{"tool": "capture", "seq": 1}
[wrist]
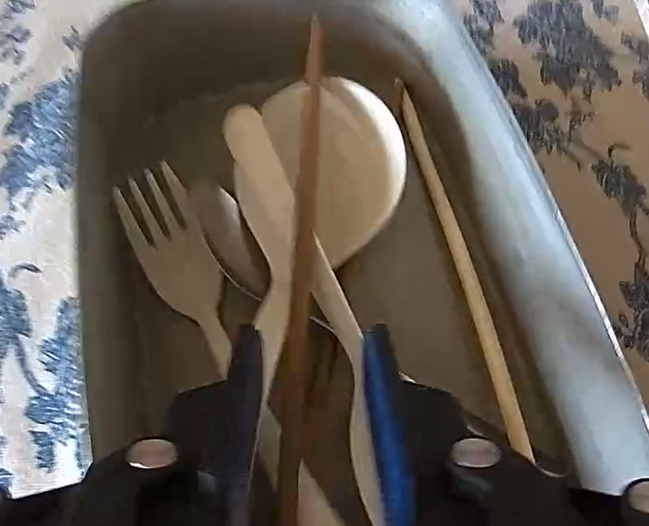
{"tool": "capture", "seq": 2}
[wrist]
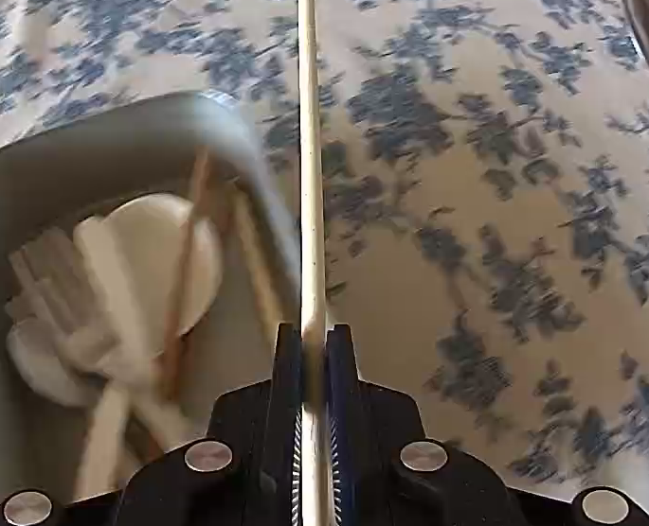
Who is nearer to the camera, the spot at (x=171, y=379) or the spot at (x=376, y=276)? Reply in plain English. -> Between the spot at (x=376, y=276) and the spot at (x=171, y=379), the nearer to the camera turns out to be the spot at (x=171, y=379).
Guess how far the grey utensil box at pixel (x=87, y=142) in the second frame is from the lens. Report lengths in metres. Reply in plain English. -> From the lens, the grey utensil box at pixel (x=87, y=142) in the second frame is about 0.226 m away.
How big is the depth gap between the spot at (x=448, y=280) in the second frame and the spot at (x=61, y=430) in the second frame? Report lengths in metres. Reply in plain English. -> The spot at (x=448, y=280) in the second frame is more remote from the camera than the spot at (x=61, y=430) in the second frame by 0.038 m.
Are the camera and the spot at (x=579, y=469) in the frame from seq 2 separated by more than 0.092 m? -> Yes.
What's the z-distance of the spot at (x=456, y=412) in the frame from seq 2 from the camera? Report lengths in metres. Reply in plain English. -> From where the picture was taken, the spot at (x=456, y=412) in the frame from seq 2 is about 0.216 m away.
